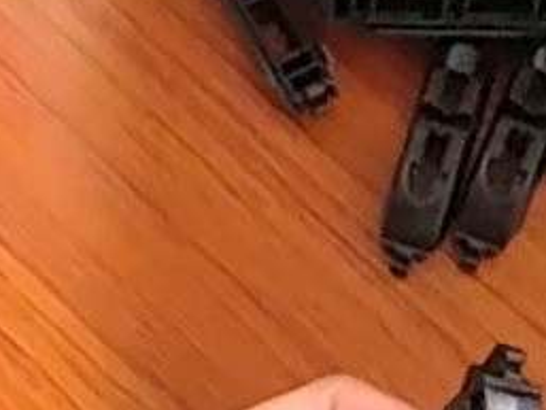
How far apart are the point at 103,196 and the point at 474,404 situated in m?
0.15

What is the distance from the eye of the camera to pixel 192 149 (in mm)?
387

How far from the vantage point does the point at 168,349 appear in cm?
36.4

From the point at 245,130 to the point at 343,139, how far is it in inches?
1.14

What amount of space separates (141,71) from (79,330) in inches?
3.23

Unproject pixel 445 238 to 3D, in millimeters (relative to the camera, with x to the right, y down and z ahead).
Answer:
(49, 10, 368)

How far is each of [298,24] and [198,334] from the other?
95 mm

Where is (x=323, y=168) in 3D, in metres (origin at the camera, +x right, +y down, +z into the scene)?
(0.015, -0.010, 0.382)

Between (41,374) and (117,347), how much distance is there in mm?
22

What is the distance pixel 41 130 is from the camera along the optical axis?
39.3 cm

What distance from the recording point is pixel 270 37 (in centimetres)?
39.0

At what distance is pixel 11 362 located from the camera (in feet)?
1.20

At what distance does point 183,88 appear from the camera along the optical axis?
0.39 metres

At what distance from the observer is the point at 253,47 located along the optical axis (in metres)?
0.39

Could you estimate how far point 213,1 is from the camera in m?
0.40

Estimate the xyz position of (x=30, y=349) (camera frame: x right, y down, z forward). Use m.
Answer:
(-0.067, 0.040, 0.367)

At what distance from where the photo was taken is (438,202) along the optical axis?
1.190 feet
